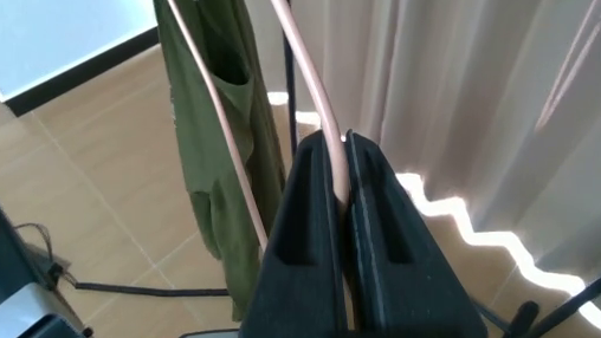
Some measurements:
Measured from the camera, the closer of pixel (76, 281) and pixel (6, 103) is pixel (76, 281).
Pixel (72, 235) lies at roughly 1.3 metres from the camera.
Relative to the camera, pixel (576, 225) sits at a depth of 1.0 metres.
